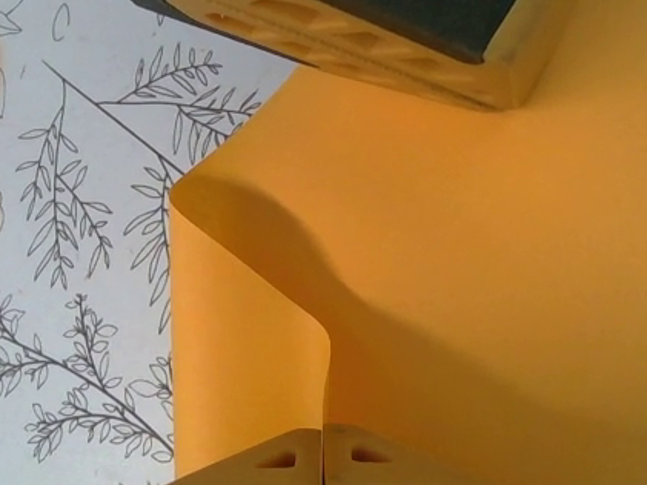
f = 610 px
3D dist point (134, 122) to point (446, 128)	0.073 m.
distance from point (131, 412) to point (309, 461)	0.058 m.
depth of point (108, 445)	0.123 m.
